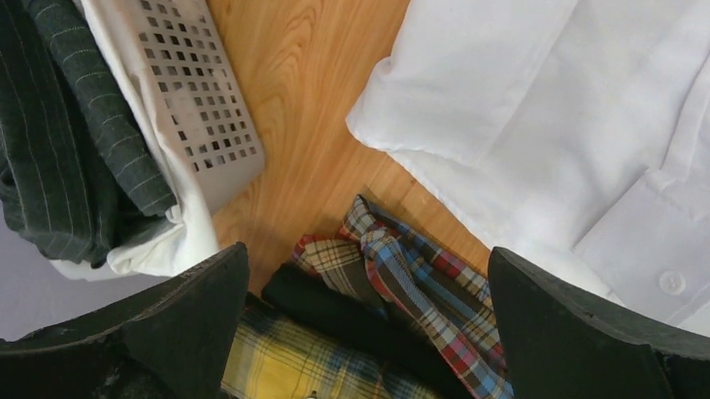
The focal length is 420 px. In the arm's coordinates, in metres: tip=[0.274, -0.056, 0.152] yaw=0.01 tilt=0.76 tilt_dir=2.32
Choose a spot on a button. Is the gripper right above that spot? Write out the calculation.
Button: at (671, 281)
Going straight down, the gripper lands at: (487, 169)
Error right in the picture ≈ 0.102 m
Error up in the picture ≈ -0.029 m
Picture right, in the arm's axes = (cos(yaw), sin(yaw)) = (cos(0.01), sin(0.01)) = (1.000, 0.010)
Picture up, in the arm's axes = (-sin(yaw), cos(yaw)) = (-0.010, 1.000)
Move = error right × picture right + error up × picture up = 0.102 × (1.000, 0.010) + (-0.029) × (-0.010, 1.000) = (0.102, -0.028) m
Target = tip + move = (0.274, -0.056) + (0.102, -0.028) = (0.376, -0.084) m
Length of the move = √(0.102² + (-0.028)²) = 0.106 m
Lined up (within 0.02 m)? 0.106 ≥ 0.02, so no
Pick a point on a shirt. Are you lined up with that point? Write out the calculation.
Shirt: at (574, 116)
Going straight down, the gripper lands at: (487, 169)
Error right in the picture ≈ 0.043 m
Error up in the picture ≈ 0.038 m
Picture right, in the arm's axes = (cos(yaw), sin(yaw)) = (cos(0.01), sin(0.01)) = (1.000, 0.010)
Picture up, in the arm's axes = (-sin(yaw), cos(yaw)) = (-0.010, 1.000)
Move = error right × picture right + error up × picture up = 0.043 × (1.000, 0.010) + 0.038 × (-0.010, 1.000) = (0.043, 0.038) m
Target = tip + move = (0.274, -0.056) + (0.043, 0.038) = (0.317, -0.018) m
Length of the move = √(0.043² + 0.038²) = 0.057 m
Lined up (within 0.02 m)? 0.057 ≥ 0.02, so no
